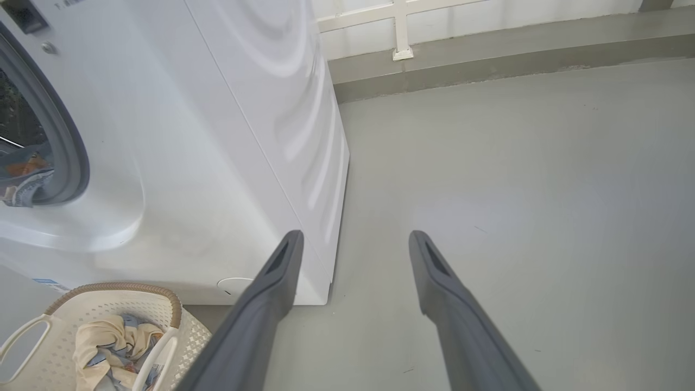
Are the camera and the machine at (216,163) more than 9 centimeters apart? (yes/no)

yes

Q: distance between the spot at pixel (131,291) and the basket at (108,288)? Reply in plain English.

Straight-line distance, the spot at pixel (131,291) to the basket at (108,288): 4.4 centimeters.

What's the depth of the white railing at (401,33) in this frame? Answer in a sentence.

From the viewpoint of this photo, the white railing at (401,33) is 84.9 centimeters away.

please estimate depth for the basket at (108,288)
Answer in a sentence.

Relative to the camera, the basket at (108,288) sits at a depth of 42.1 centimeters.

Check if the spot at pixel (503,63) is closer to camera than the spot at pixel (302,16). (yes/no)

no

